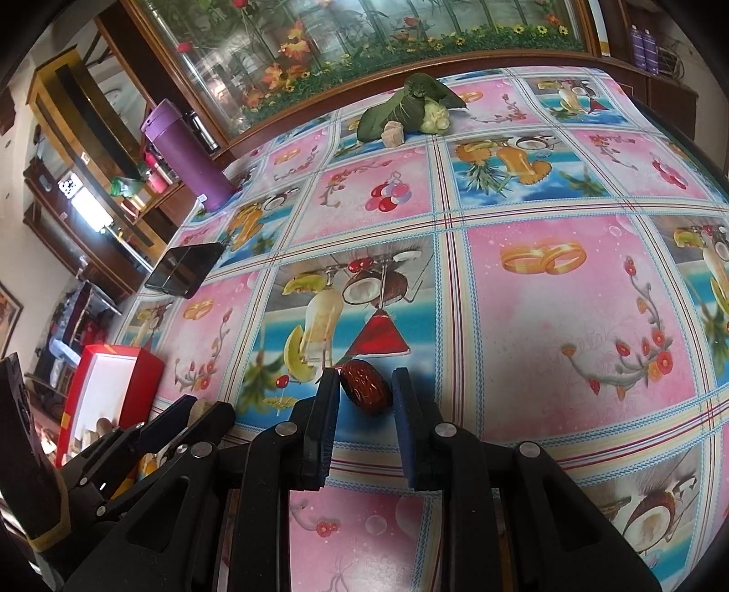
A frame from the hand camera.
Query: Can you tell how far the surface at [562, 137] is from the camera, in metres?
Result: 0.190
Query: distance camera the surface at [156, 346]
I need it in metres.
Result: 0.246
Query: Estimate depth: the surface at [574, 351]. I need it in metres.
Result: 0.100
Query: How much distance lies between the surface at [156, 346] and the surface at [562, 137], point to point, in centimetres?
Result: 48.2
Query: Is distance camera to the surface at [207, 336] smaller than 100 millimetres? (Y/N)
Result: N.
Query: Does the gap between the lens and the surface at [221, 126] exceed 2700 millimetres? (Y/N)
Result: N.
